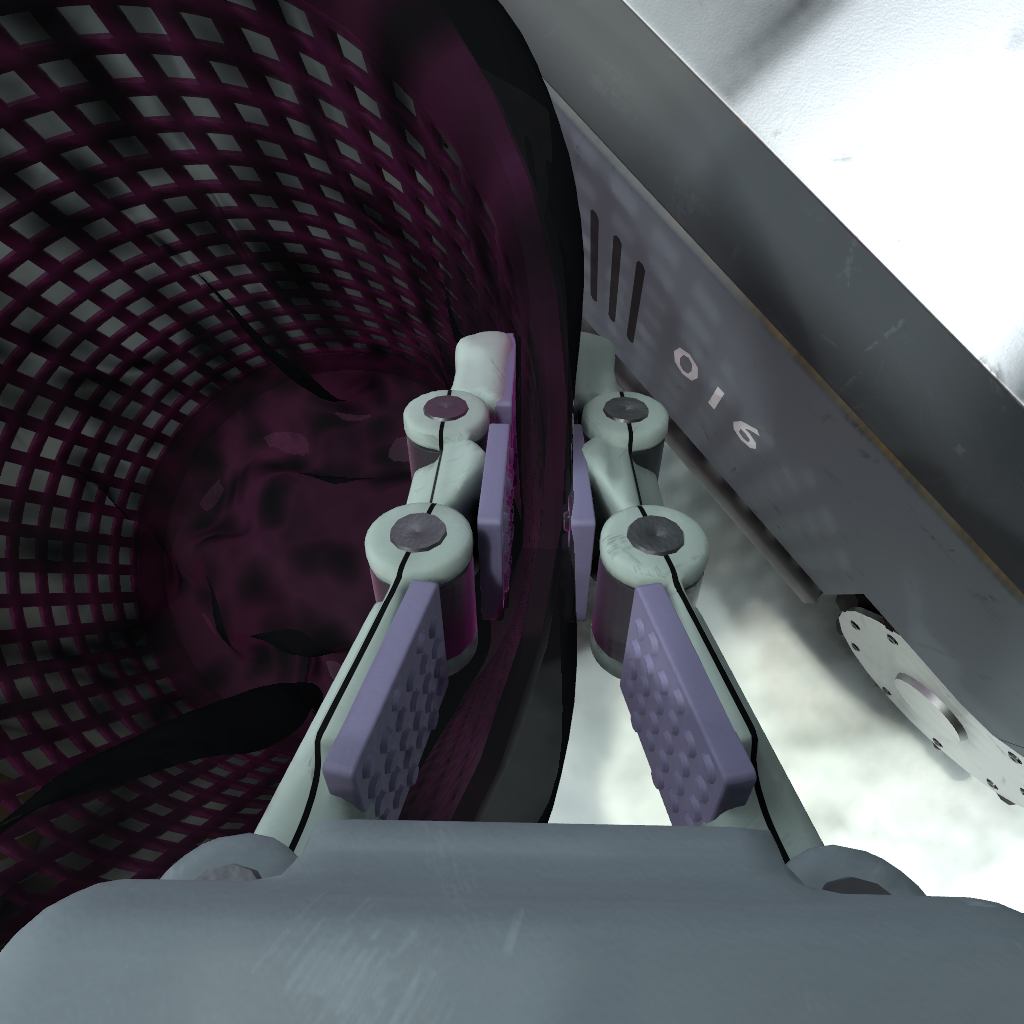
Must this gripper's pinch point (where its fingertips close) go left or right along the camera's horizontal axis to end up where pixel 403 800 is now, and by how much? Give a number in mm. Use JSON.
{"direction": "left", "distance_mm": 18}

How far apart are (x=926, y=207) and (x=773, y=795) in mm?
150

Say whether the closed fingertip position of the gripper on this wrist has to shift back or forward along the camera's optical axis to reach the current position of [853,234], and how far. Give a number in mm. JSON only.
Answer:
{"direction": "forward", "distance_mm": 25}

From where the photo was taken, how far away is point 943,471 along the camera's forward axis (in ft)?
0.528

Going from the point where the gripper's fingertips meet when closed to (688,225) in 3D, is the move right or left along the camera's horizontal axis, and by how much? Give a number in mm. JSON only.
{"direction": "right", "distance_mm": 41}

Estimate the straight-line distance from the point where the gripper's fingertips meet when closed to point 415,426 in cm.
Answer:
3.0

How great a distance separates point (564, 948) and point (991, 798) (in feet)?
1.399

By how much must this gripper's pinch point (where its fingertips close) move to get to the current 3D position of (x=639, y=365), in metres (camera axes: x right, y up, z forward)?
(0.052, 0.047, 0.169)

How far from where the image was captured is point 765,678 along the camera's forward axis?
388 mm

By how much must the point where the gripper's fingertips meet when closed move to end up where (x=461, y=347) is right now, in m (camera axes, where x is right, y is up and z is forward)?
(-0.014, 0.015, 0.000)

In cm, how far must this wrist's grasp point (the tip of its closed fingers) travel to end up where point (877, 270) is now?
9.2

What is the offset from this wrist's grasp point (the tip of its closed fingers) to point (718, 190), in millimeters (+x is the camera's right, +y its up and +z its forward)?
(46, 61, 32)

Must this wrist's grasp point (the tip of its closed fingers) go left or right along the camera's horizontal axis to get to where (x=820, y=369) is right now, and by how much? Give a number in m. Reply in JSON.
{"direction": "right", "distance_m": 0.072}

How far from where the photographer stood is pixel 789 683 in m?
0.387

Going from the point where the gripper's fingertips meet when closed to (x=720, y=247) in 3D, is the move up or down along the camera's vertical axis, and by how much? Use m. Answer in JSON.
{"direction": "up", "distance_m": 0.049}

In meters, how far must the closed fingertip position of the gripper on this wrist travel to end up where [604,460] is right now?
0.032

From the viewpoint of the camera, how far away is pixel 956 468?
0.519 ft

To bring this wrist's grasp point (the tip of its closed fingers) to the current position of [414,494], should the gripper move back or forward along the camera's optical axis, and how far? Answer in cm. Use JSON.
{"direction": "back", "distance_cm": 2.4}

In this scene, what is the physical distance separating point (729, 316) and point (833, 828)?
307mm

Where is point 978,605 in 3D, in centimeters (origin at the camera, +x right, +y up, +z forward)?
(12.7, -2.5, 19.0)
